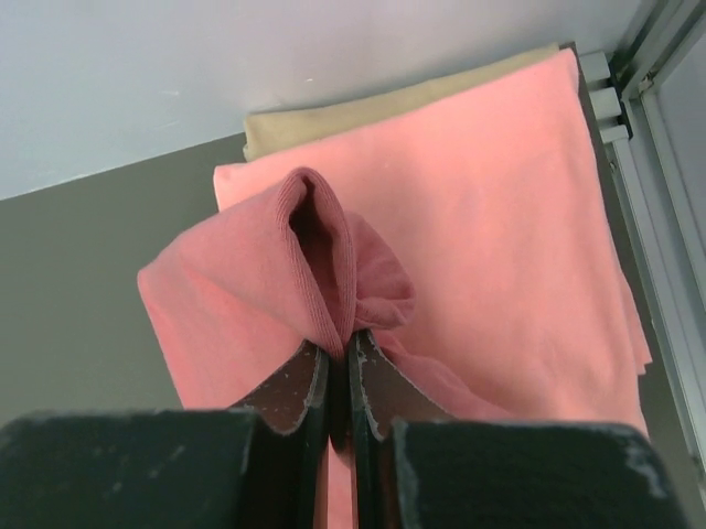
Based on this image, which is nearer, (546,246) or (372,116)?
(546,246)

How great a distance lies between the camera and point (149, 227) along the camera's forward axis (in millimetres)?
364

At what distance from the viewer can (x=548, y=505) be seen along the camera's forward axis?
30 millimetres

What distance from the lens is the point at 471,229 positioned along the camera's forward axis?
0.25 meters

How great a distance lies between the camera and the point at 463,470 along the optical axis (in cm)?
3.1

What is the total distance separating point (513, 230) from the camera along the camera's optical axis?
0.785ft

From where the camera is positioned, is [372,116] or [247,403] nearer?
[247,403]

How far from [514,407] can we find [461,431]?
0.702 feet

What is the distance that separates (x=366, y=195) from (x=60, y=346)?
302 millimetres

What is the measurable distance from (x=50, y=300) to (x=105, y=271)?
62 millimetres

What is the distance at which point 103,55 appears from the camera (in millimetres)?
250

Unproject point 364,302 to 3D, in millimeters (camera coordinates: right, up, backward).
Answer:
(4, -11, -135)

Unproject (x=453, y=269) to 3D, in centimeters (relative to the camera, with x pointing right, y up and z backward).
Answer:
(5.8, -0.1, -24.8)

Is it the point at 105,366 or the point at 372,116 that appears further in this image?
the point at 105,366

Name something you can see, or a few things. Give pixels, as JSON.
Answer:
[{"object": "top tee", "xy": [265, 276]}]

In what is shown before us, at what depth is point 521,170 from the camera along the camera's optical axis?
0.24m

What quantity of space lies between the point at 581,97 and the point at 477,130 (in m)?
0.10

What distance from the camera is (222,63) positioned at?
10.64 inches
